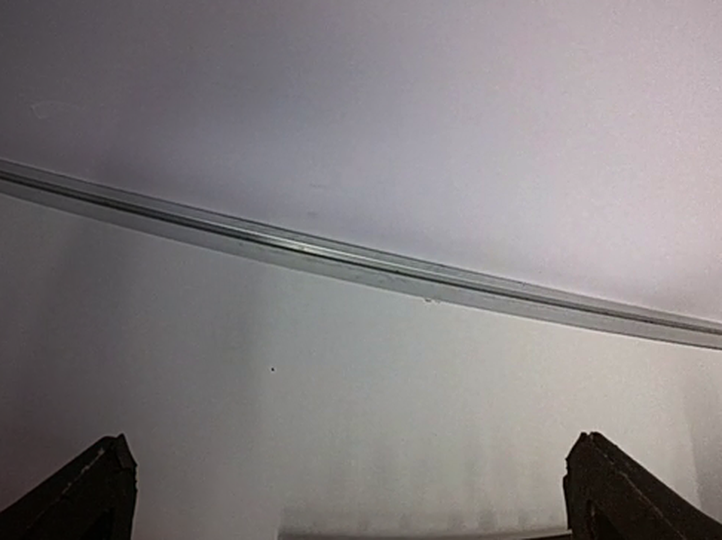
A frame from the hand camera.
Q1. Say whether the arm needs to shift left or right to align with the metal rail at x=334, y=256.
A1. left

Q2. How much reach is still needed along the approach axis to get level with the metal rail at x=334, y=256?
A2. 30.7 cm

